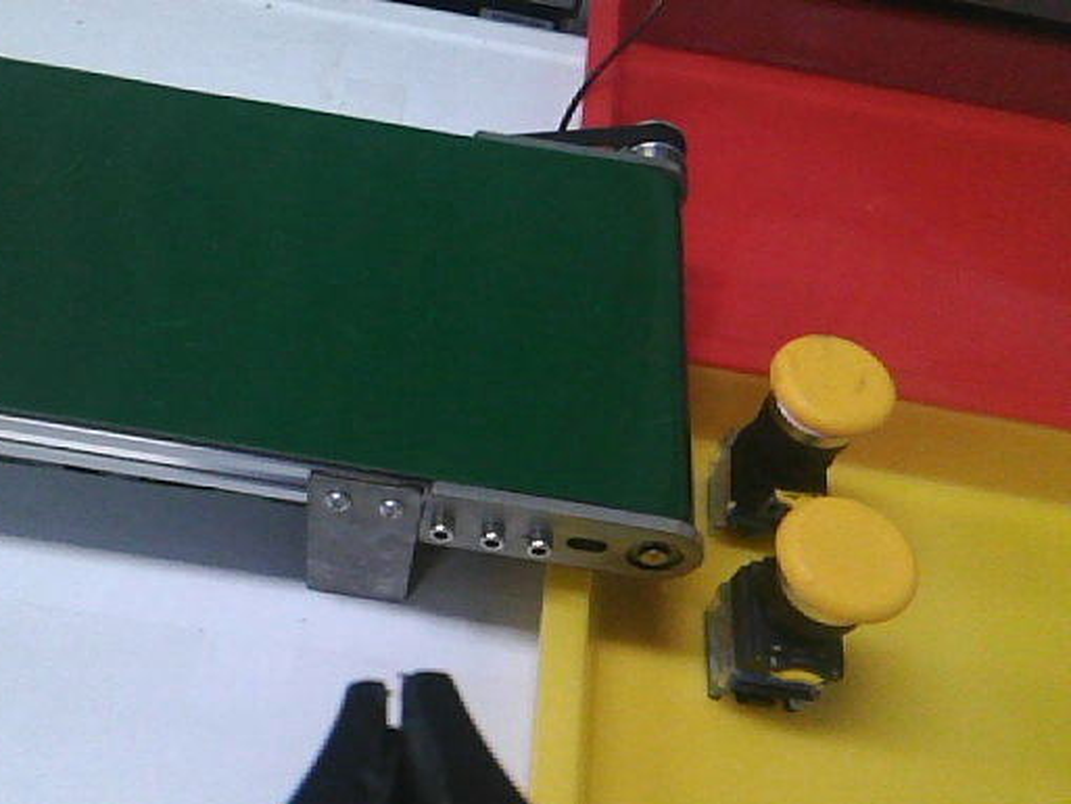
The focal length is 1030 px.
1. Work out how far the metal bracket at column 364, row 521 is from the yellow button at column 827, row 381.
14.7 centimetres
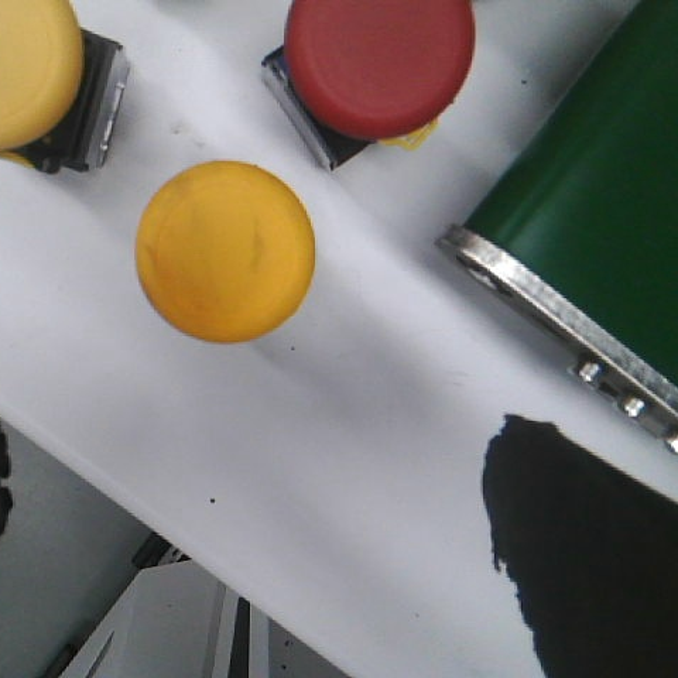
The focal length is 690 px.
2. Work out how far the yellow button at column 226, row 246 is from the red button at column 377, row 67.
4.7 centimetres
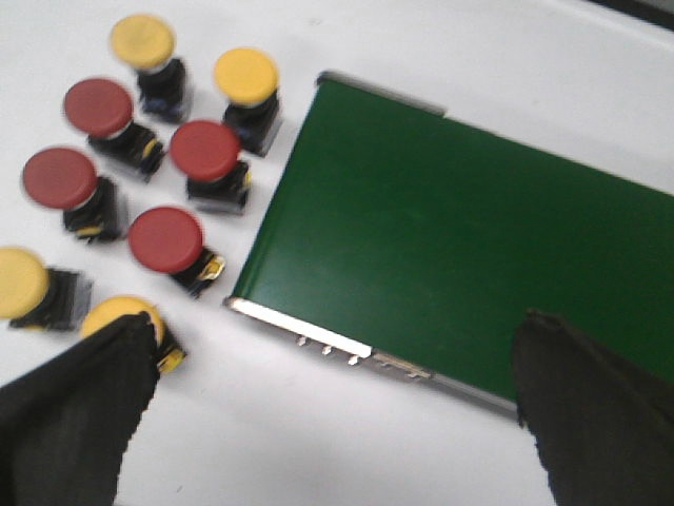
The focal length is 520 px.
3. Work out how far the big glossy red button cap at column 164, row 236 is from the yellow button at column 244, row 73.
10.6 centimetres
